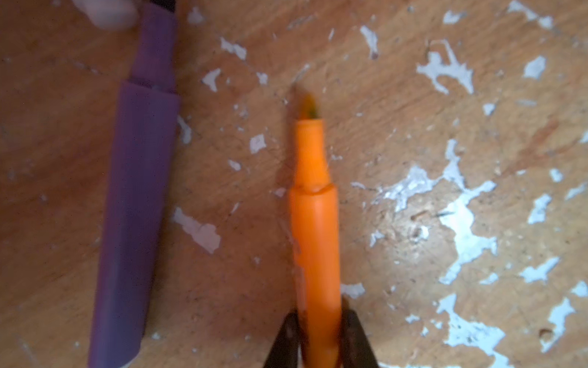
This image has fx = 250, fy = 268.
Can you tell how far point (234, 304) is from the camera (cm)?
9.9 cm
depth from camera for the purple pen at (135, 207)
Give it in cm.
8.2 cm
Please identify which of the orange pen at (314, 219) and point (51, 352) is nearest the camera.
the orange pen at (314, 219)
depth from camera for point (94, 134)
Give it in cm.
8.9 cm
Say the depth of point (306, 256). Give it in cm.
7.6 cm
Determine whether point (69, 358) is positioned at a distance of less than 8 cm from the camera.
no
